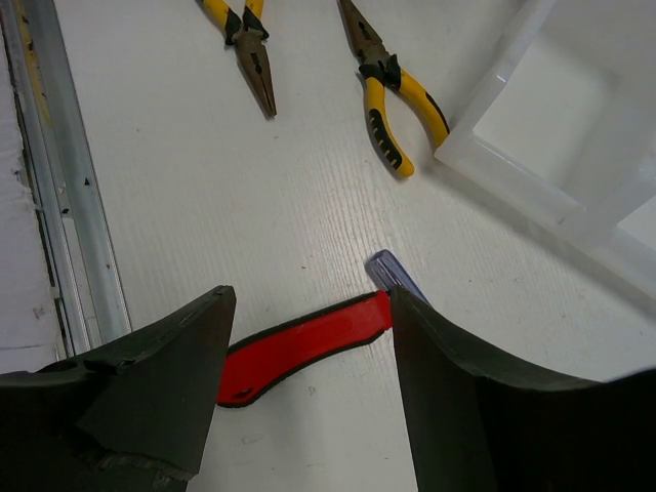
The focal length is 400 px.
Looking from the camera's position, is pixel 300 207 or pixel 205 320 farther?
pixel 300 207

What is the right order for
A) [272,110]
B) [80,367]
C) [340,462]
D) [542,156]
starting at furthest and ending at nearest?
[542,156]
[272,110]
[340,462]
[80,367]

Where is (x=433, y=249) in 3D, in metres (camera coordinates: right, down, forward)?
(0.081, -0.002, 0.311)

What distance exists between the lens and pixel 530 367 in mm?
79

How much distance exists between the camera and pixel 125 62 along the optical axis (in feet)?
1.000

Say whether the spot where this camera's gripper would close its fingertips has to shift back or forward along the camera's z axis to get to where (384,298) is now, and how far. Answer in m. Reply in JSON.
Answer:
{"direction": "forward", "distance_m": 0.127}

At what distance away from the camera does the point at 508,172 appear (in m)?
0.285

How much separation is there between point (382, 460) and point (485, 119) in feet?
0.912

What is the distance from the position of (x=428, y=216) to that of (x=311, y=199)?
9.3 centimetres

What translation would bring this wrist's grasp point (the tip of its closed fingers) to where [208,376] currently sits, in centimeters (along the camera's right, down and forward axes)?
(-3.0, 2.1, -2.9)

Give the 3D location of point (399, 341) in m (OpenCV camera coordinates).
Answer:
(0.024, 0.030, 0.136)

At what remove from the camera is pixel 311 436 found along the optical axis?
279 millimetres

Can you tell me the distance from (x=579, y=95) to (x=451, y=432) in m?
0.371

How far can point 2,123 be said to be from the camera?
0.924 feet

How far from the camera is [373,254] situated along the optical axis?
11.66 inches

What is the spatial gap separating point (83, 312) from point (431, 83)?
1.042 ft

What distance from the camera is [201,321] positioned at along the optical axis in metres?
0.113

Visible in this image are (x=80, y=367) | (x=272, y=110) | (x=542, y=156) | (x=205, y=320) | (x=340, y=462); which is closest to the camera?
(x=80, y=367)

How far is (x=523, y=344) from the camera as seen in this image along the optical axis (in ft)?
1.009

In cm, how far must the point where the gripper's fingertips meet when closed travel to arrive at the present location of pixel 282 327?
12.8

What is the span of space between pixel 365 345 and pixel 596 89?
30.1 centimetres

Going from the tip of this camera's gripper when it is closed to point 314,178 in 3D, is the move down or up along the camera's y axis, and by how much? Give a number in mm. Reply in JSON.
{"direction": "up", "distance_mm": 73}

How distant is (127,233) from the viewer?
0.285 metres

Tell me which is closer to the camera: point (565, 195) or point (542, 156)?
point (565, 195)

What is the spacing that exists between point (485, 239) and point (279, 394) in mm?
196

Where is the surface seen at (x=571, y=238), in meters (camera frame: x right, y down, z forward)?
(0.182, -0.010, 0.298)
